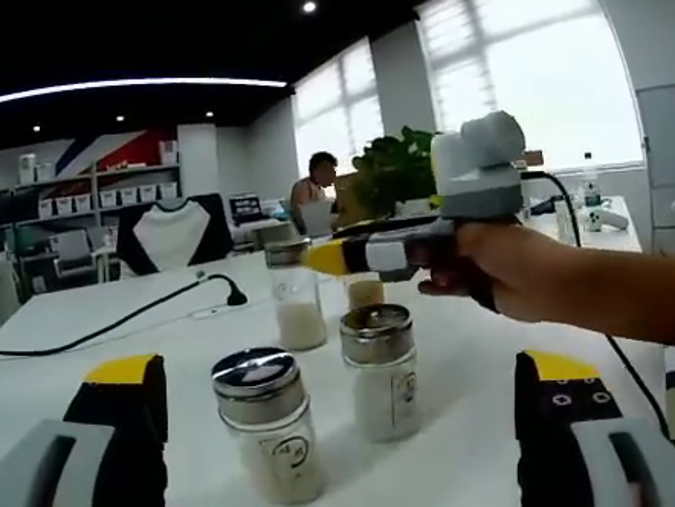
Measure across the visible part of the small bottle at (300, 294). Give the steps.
True size ≈ 5.1 cm
Opposite edges: (273, 299), (319, 291)
Apparent size = √((319 − 273)² + (299 − 291)²) = 47 px
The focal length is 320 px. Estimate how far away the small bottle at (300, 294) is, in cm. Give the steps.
Distance from the camera = focal length × true size ÷ apparent size = 320 × 5.1 ÷ 47 = 34.7 cm
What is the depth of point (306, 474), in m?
0.127
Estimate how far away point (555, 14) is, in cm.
167.7
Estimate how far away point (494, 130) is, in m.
0.193
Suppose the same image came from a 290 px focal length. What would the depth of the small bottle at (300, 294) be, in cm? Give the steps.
Distance from the camera = focal length × true size ÷ apparent size = 290 × 5.1 ÷ 47 = 31.5 cm
